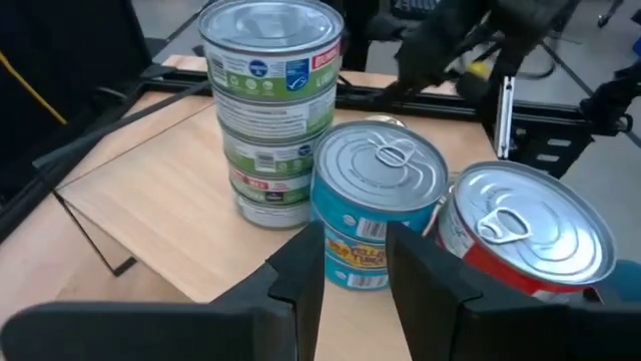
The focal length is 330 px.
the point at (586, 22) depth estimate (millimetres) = 3846
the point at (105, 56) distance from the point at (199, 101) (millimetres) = 1313
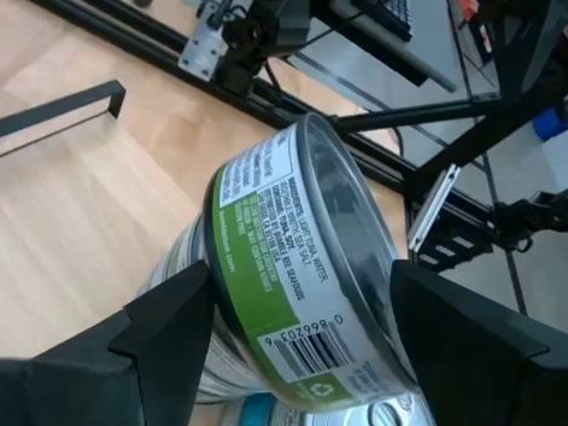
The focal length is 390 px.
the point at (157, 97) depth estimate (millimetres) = 544
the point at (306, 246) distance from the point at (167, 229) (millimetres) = 207
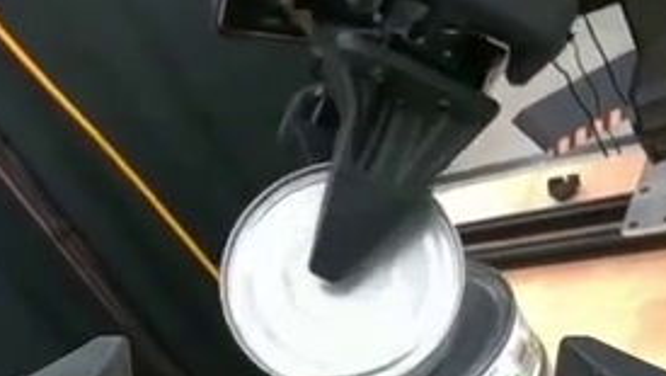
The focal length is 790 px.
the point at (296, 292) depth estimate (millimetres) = 273
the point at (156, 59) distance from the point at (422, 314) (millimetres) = 1673
